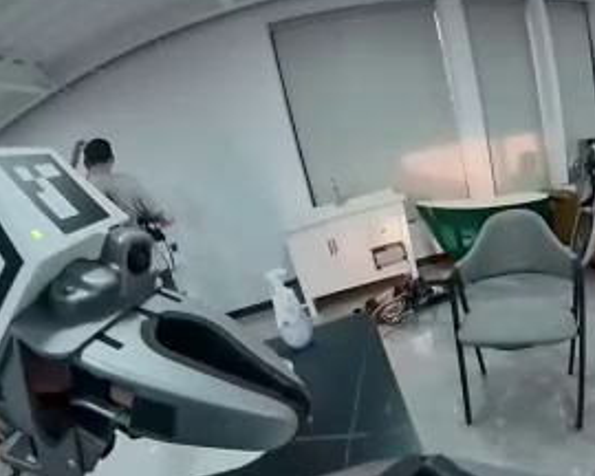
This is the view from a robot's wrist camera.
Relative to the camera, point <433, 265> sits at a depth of three hundred five centimetres.
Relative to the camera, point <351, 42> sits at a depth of three hundred five centimetres.
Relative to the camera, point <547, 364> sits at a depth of one hundred twenty centimetres.
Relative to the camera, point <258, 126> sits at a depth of three hundred twenty-three centimetres.
